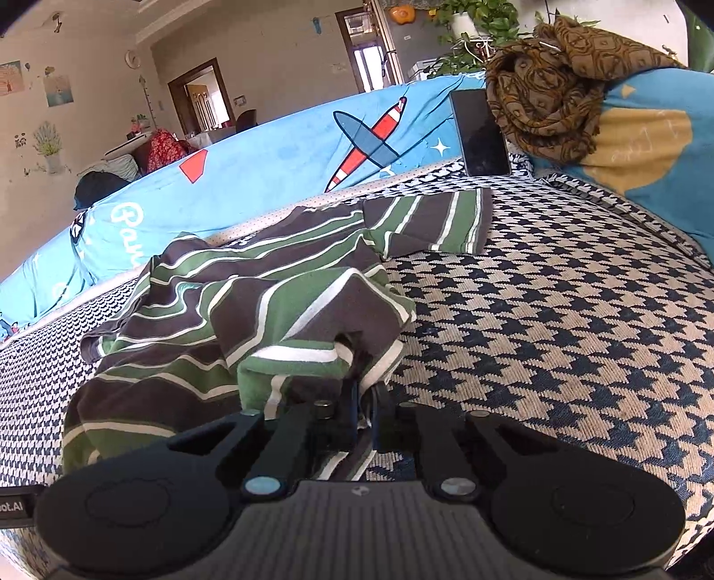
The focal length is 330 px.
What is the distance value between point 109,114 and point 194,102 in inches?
82.13

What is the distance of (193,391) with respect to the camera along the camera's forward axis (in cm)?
19.1

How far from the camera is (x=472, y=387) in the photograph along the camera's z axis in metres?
0.156

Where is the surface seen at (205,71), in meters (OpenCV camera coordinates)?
(-2.111, -3.269, 3.316)

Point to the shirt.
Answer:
(276, 312)

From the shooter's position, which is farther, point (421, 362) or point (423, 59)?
point (423, 59)

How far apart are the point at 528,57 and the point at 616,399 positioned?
1.111 ft

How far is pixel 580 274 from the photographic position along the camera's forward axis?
7.72 inches

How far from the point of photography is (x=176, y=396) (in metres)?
0.178

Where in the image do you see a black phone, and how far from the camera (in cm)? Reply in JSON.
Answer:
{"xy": [484, 134], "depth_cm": 46.0}

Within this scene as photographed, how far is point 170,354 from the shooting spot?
24.0cm

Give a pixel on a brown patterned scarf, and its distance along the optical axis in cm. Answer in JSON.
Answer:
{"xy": [549, 102], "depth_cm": 26.3}

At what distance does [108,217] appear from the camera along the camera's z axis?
51.0 cm

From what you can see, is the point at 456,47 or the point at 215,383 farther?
the point at 456,47

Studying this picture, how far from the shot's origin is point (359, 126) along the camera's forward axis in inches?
19.14

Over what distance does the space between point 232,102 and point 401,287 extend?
15.559 feet

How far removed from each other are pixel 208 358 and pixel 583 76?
1.400ft

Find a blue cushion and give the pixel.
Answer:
(647, 151)

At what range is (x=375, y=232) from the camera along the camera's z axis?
0.307 m

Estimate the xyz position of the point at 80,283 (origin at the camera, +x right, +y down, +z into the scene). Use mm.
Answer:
(-619, -58, 544)

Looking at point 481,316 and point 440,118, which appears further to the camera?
point 440,118
